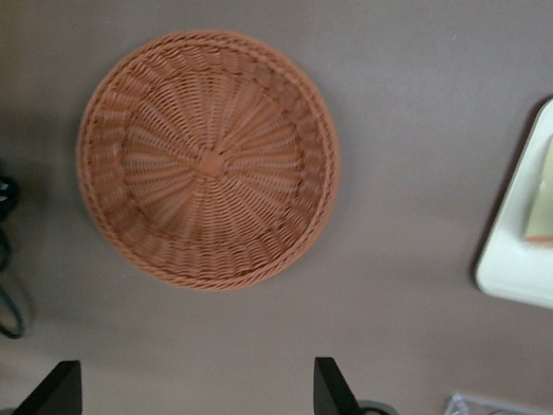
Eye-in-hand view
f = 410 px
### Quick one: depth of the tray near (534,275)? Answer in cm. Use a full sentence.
The tray near (534,275) has a depth from the camera of 56.5 centimetres.

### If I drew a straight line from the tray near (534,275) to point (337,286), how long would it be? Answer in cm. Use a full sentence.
The distance from the tray near (534,275) to point (337,286) is 26.3 centimetres.

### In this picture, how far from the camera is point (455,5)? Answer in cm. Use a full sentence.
From the lens, point (455,5) is about 47.0 centimetres away.

